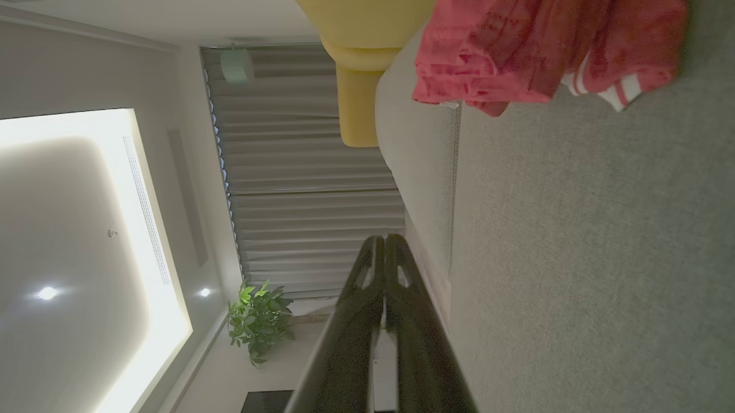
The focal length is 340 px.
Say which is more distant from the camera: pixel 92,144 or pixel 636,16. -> Pixel 92,144
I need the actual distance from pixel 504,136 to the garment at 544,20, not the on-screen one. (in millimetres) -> 139 mm
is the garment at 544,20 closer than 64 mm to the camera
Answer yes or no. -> No
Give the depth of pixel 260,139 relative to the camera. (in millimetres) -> 3738 mm
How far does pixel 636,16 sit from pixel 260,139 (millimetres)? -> 3892 mm
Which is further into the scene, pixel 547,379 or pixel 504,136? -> Pixel 504,136
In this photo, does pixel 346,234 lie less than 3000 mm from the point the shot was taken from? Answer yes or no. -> No
